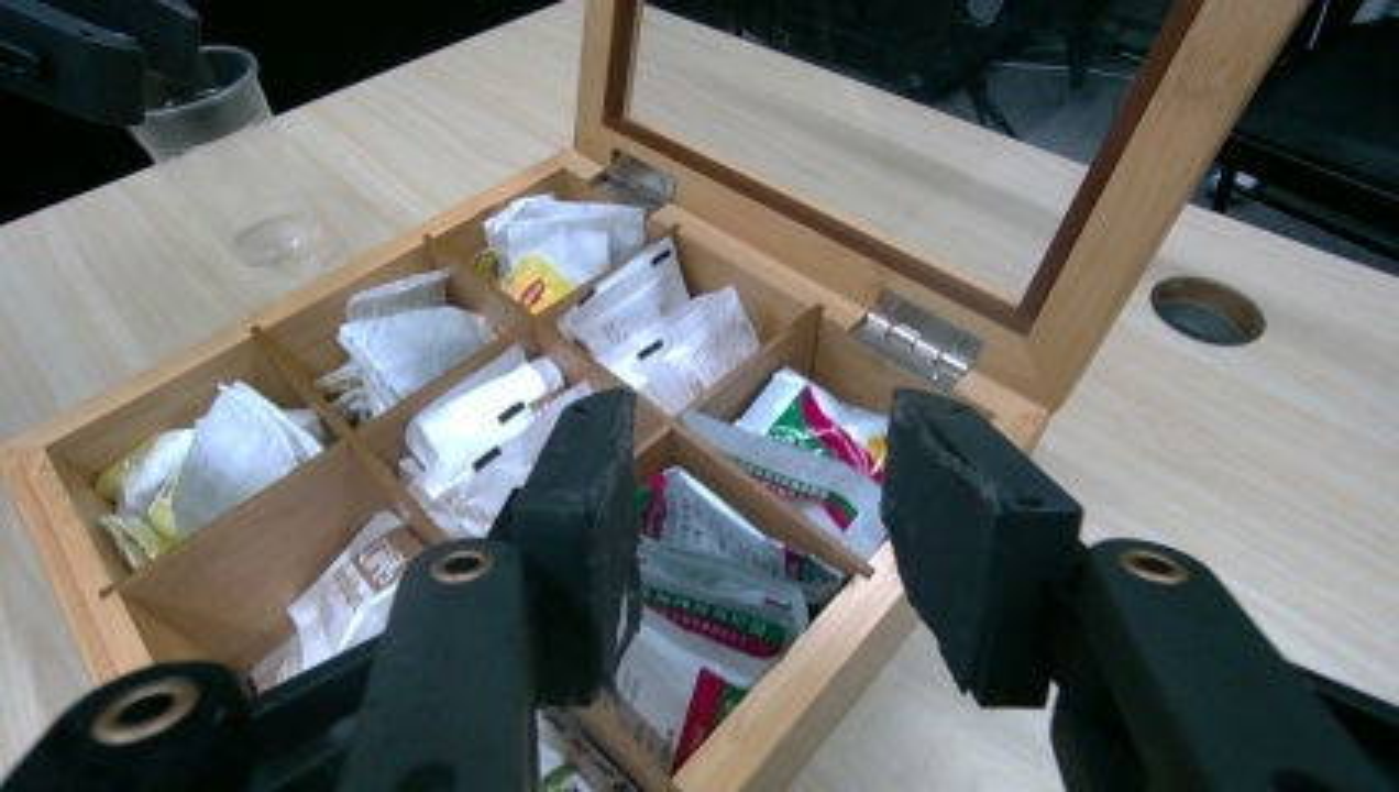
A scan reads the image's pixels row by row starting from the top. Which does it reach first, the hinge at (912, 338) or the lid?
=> the lid
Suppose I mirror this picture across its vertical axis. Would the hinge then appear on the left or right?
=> left
